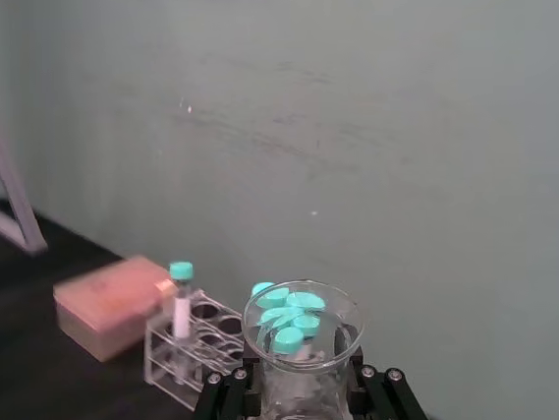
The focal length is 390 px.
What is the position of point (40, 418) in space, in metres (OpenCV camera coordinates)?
(-0.211, 0.184, 0.338)

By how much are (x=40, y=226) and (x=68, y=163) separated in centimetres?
52.8

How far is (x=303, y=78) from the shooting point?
2.178 ft

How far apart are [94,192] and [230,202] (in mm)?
487

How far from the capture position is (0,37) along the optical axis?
1119 mm

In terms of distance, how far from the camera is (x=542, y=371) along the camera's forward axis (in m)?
0.594

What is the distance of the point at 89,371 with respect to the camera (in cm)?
39.1

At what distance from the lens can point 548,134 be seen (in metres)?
0.512

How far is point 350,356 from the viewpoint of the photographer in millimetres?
137

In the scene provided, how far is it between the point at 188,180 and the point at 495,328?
65.3 cm

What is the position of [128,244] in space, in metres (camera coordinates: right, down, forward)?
(-0.416, 0.094, 1.056)

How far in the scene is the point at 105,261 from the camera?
581mm

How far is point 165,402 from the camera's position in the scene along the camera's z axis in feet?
1.216

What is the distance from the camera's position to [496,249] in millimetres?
580

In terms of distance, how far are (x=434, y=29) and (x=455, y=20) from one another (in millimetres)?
28

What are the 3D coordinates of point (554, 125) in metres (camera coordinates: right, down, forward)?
(0.360, -0.111, 0.506)

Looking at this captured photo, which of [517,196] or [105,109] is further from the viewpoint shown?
[105,109]

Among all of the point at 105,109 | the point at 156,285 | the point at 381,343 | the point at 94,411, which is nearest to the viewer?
the point at 94,411

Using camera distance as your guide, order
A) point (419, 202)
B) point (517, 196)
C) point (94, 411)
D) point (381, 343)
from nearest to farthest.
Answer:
point (94, 411) → point (517, 196) → point (419, 202) → point (381, 343)

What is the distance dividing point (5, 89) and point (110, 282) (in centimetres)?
109.0

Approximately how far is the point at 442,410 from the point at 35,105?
4.203 feet

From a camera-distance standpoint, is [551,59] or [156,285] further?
[551,59]
